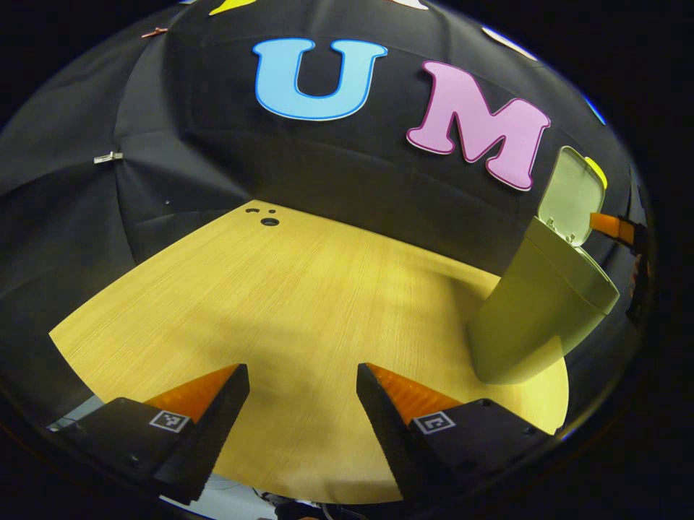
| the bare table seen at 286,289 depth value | 42.5 cm |
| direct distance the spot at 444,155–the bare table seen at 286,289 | 50.7 cm |
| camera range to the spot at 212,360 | 24.8 cm |
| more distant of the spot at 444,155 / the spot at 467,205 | the spot at 467,205 |
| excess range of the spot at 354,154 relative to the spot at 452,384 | 22.1 cm |
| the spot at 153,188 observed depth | 50.9 cm |
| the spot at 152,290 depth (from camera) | 30.5 cm |
